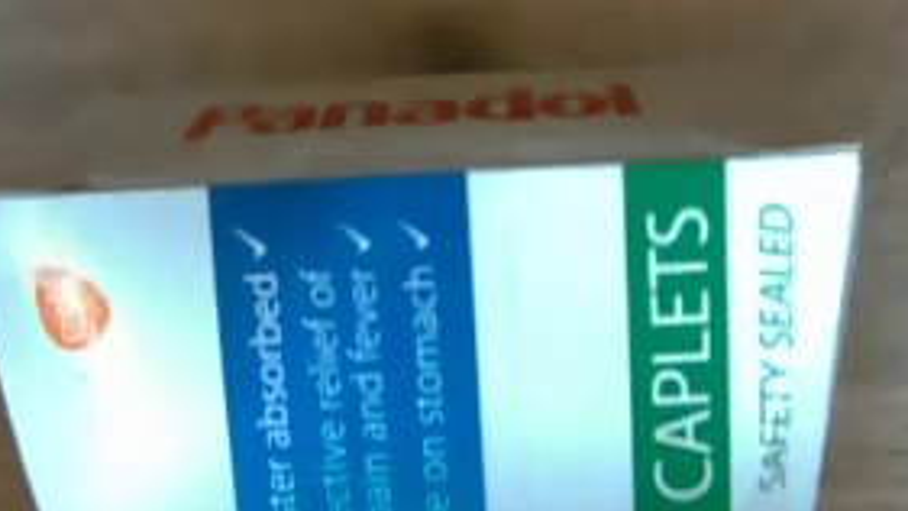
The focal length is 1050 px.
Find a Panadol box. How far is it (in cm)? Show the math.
Pixel: (415, 328)
Edge pixels: (14, 426), (828, 401)
Size in pixels = √((828 − 14)² + (426 − 401)²) = 814 px
Actual size ≈ 4.9 cm
Depth = focal length × actual size / size in pixels = 1050 × 4.9 / 814 = 6.3 cm
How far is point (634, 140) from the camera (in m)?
0.064
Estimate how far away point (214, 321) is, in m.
0.061
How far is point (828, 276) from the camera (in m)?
0.061
